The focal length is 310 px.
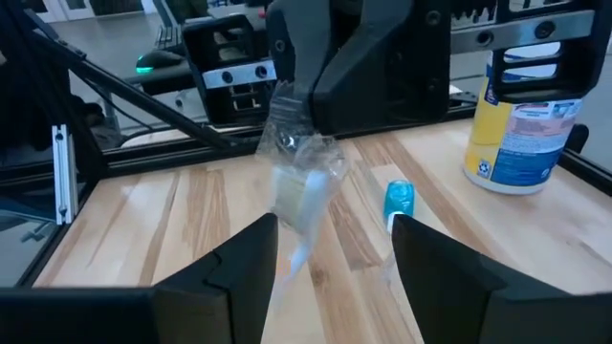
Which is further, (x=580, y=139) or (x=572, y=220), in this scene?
(x=580, y=139)

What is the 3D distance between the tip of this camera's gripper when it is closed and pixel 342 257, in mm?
264

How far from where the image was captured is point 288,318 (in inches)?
11.90

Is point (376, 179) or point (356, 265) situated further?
point (376, 179)

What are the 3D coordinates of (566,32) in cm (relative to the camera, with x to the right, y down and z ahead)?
(10.1, -5.5, 12.0)

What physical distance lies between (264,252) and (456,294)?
0.156 feet

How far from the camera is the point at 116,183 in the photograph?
529mm

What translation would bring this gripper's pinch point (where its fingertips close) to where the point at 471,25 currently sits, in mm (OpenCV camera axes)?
(59, -81, 21)

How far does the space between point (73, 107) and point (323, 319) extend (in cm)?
48.1

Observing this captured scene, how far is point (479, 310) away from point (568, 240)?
1.299ft

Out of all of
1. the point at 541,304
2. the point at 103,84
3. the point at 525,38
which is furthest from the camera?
the point at 103,84

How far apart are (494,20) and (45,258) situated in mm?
522

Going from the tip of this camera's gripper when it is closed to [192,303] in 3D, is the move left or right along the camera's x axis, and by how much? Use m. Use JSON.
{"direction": "left", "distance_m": 0.027}

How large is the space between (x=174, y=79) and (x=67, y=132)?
17.10 inches

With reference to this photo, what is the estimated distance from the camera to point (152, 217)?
0.446 m

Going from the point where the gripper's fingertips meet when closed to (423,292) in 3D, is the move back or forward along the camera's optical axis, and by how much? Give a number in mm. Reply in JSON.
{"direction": "back", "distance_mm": 27}

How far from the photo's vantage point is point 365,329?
0.288 metres

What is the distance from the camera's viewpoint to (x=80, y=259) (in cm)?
39.0

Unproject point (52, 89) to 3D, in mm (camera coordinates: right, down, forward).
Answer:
(-366, -121, 444)

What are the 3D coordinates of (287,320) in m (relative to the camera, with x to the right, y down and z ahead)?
(-0.019, 0.143, 0.301)

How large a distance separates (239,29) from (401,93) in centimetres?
9.1

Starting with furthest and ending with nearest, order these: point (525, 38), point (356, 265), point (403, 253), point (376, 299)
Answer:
1. point (356, 265)
2. point (376, 299)
3. point (525, 38)
4. point (403, 253)

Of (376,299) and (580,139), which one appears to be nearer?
(376,299)

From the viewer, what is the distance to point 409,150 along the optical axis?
1.762 feet

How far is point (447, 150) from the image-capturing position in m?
0.527

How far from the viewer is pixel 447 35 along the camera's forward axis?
117 mm

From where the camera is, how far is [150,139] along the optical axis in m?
0.636
